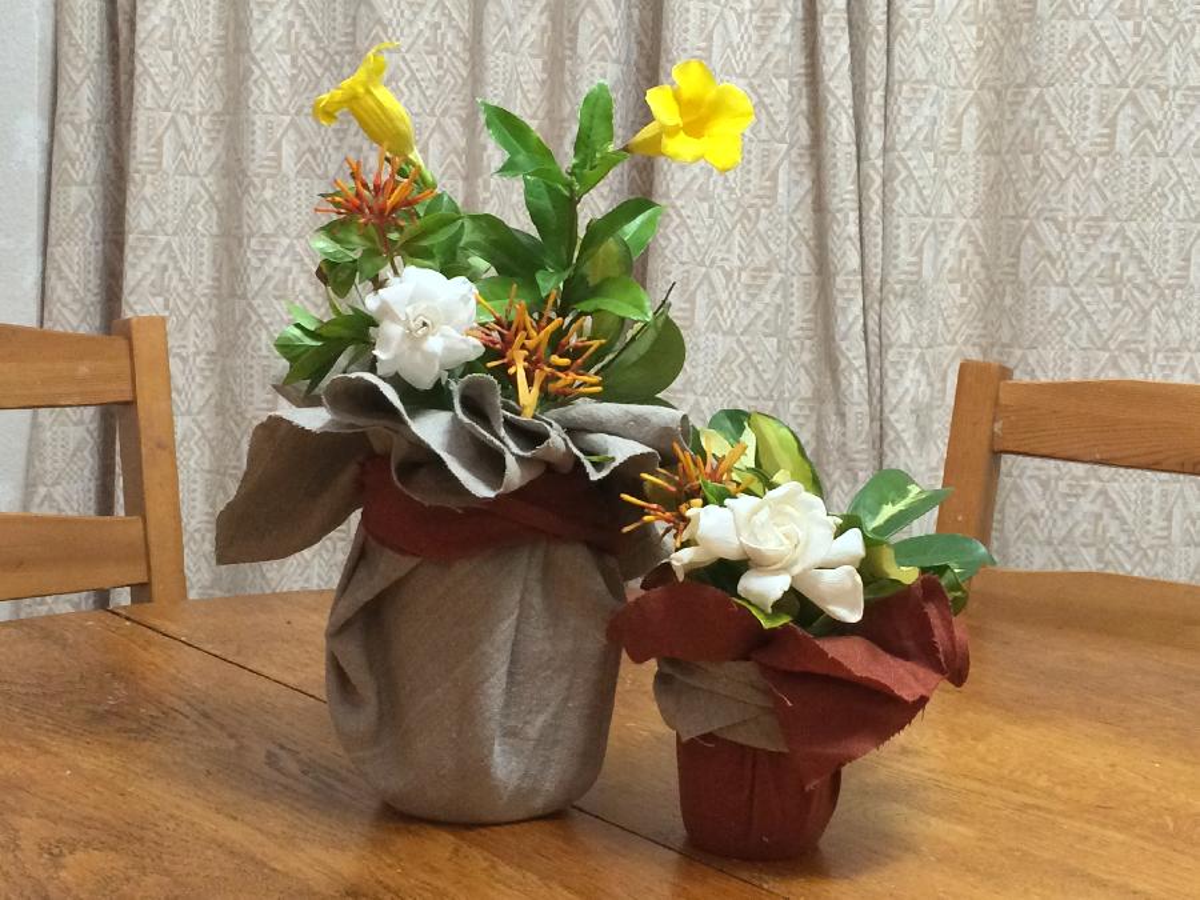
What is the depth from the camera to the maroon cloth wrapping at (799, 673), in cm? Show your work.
Opposite edges: (616, 644), (965, 637)
True span across the view ≈ 15.5 cm
Apparent span = √((965 − 616)² + (644 − 637)²) = 349 px
Focal length ≈ 1480 px
Depth = focal length × true span ÷ apparent span = 1480 × 15.5 ÷ 349 = 65.7 cm
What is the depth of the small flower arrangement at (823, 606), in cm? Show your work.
Opposite edges: (759, 411), (759, 860)
True span across the view ≈ 20.4 cm
Apparent span = 860 − 411 = 449 px
Depth = focal length × true span ÷ apparent span = 1480 × 20.4 ÷ 449 = 67.2 cm
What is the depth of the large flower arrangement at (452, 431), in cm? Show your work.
Opposite edges: (599, 82), (447, 823)
True span across the view ≈ 36.9 cm
Apparent span = √((599 − 447)² + (823 − 82)²) = 756 px
Depth = focal length × true span ÷ apparent span = 1480 × 36.9 ÷ 756 = 72.2 cm
